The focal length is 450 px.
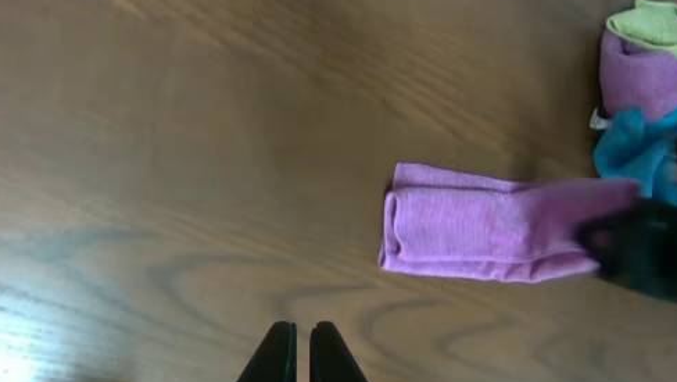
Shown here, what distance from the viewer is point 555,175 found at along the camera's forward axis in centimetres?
59.1

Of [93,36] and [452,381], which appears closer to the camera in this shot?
[93,36]

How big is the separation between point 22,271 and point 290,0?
346mm

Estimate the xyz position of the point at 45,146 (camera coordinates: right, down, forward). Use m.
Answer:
(-0.244, -0.037, 0.352)

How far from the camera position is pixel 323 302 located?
452 mm

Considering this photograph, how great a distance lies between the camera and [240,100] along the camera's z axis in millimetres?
423

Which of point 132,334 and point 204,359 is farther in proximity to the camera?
point 204,359

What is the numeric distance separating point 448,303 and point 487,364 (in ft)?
0.297

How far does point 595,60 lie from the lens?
2.069 feet

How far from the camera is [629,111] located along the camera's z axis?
60.0 centimetres

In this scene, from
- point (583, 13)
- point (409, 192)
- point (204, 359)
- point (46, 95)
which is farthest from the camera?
point (583, 13)

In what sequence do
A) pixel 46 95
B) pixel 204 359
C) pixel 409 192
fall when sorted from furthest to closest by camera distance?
1. pixel 409 192
2. pixel 204 359
3. pixel 46 95

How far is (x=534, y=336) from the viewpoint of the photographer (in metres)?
0.566

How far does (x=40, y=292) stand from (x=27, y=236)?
0.154ft

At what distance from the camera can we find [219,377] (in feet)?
1.334

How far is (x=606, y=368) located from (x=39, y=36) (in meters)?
0.745

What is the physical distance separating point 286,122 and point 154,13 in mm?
157

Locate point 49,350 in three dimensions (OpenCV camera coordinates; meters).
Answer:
(-0.237, 0.131, 0.349)

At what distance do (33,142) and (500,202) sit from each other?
0.473 metres

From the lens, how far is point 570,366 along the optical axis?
58.9 centimetres

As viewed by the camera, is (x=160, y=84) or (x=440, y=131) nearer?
(x=160, y=84)

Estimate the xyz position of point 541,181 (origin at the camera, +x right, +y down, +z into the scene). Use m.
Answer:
(0.251, -0.012, 0.580)

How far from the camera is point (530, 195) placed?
529 millimetres
